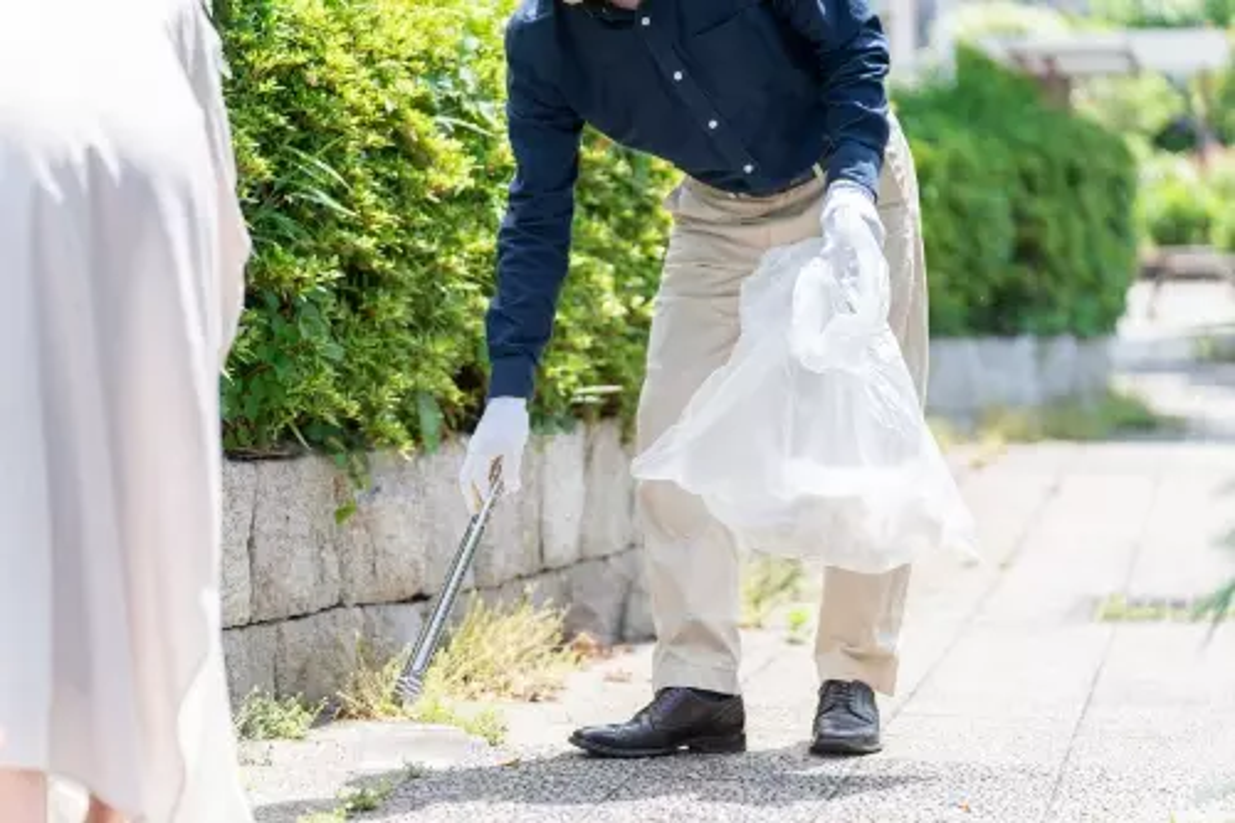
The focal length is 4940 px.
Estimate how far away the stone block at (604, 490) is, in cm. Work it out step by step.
Opposite edges: (607, 420), (606, 555)
True span ~ 35.6 cm
Span in pixels = sqrt((607 - 606)**2 + (555 - 420)**2) = 135 px
Depth = focal length * true span / span in pixels = 4940 * 35.6 / 135 = 1302.7 cm
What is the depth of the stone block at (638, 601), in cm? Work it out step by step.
Opposite edges: (637, 547), (637, 642)
True span ~ 25.5 cm
Span in pixels = 642 - 547 = 95 px
Depth = focal length * true span / span in pixels = 4940 * 25.5 / 95 = 1326.0 cm
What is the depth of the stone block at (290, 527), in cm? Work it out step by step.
Opposite edges: (290, 461), (294, 616)
True span ~ 33.0 cm
Span in pixels = sqrt((294 - 290)**2 + (616 - 461)**2) = 155 px
Depth = focal length * true span / span in pixels = 4940 * 33.0 / 155 = 1051.7 cm
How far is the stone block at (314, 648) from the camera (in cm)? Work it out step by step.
Opposite edges: (318, 613), (318, 699)
True span ~ 18.8 cm
Span in pixels = 699 - 613 = 86 px
Depth = focal length * true span / span in pixels = 4940 * 18.8 / 86 = 1079.9 cm
